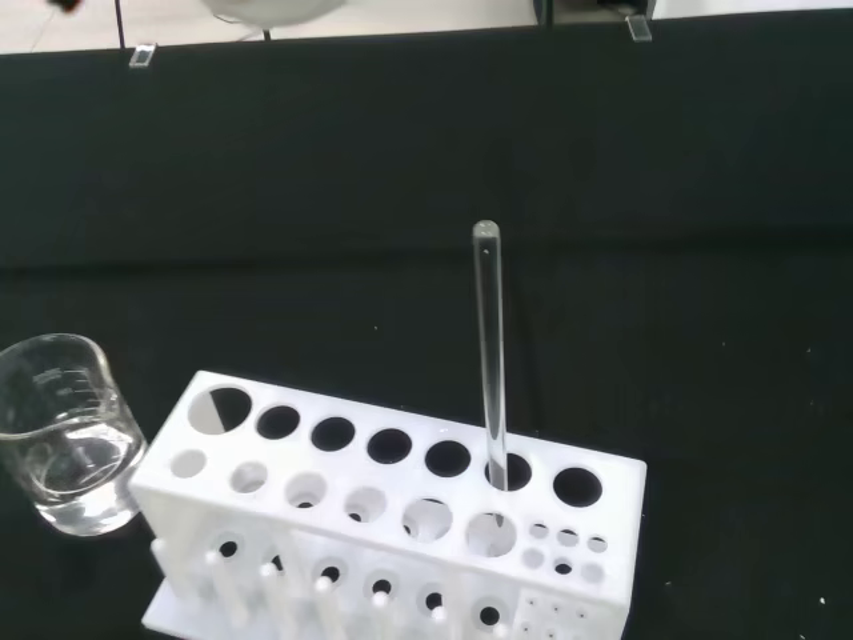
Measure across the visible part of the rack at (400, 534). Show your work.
Real size: about 22.8 cm
Opposite edges: (133, 498), (636, 555)
Size in the image = sqrt((636 - 133)^2 + (555 - 498)^2) = 506 px
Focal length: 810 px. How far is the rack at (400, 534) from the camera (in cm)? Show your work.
Depth = focal length * real size / size in the image = 810 * 22.8 / 506 = 36.5 cm
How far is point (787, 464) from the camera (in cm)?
46.7
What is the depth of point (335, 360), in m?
0.53
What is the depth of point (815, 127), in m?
0.69
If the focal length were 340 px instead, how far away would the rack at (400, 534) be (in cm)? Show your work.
Depth = focal length * real size / size in the image = 340 * 22.8 / 506 = 15.3 cm
